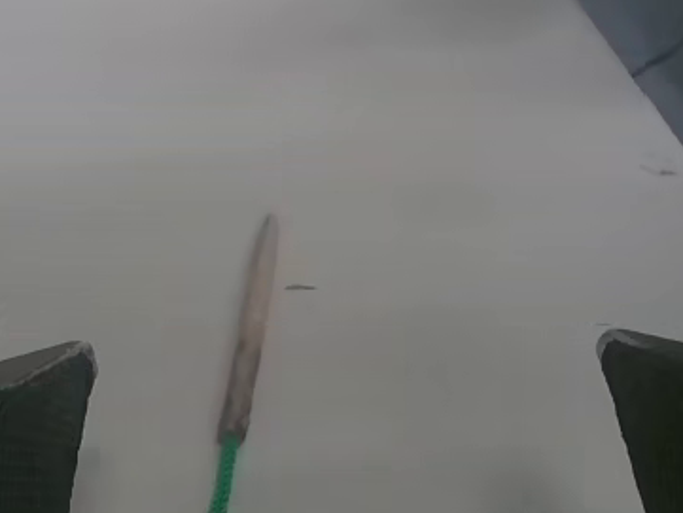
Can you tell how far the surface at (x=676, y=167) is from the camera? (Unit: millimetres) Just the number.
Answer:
188
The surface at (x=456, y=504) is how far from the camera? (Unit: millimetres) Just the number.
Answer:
118
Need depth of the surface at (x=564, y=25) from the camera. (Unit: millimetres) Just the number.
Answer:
231
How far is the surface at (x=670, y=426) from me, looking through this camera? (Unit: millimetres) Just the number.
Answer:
86
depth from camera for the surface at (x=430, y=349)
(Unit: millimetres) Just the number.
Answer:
139
